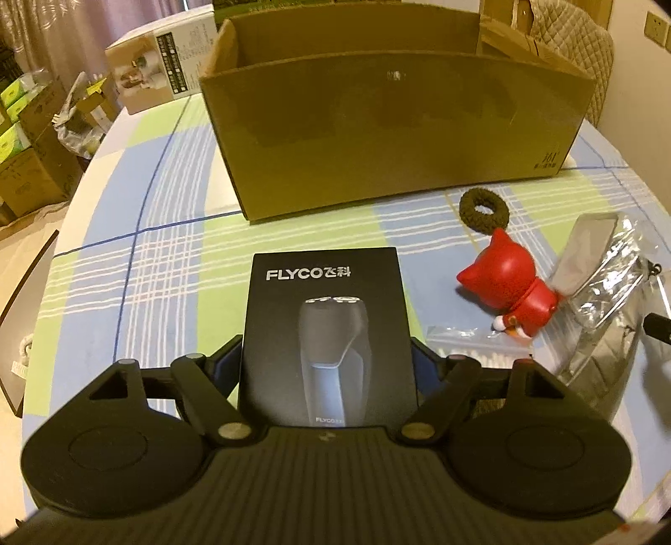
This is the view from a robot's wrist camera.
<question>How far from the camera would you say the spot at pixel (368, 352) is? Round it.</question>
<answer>5 in</answer>
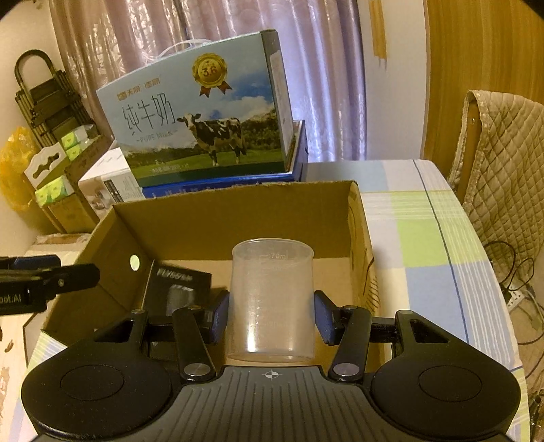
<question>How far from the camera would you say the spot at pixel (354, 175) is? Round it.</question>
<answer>19 in</answer>
